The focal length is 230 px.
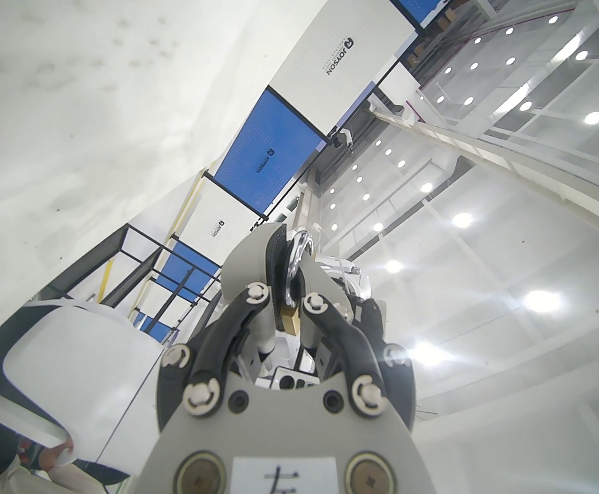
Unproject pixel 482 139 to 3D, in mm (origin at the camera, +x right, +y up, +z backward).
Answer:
(7189, 4064, -7904)

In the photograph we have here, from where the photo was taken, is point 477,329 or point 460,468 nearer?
point 460,468

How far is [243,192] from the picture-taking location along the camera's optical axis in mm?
3560

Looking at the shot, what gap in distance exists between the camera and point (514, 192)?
7045 millimetres

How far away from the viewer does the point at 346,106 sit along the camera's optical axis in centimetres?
254.5

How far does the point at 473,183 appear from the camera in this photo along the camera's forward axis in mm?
8349

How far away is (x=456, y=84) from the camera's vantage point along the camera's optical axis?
9769 millimetres

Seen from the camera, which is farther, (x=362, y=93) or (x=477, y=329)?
(x=477, y=329)

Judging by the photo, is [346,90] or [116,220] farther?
[346,90]

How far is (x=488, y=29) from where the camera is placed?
29.618ft

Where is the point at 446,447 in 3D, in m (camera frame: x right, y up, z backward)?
(4.244, -5.434, -5.572)

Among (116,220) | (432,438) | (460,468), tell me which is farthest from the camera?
(432,438)

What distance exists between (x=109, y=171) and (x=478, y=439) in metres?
8.578

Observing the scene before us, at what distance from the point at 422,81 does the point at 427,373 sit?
13.610 meters

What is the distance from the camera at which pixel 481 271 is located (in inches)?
278.78

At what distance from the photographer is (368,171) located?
1196.1cm

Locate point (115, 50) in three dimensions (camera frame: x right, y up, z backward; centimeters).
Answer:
(-9.8, 11.1, -11.4)

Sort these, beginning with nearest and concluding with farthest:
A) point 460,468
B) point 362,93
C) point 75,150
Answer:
point 75,150, point 362,93, point 460,468

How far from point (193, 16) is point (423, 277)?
9.922 meters

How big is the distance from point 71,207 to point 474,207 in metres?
10.665

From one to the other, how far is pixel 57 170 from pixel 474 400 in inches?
342.74

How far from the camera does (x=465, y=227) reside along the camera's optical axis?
807.6 centimetres

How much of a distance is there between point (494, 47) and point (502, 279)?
34.146 feet
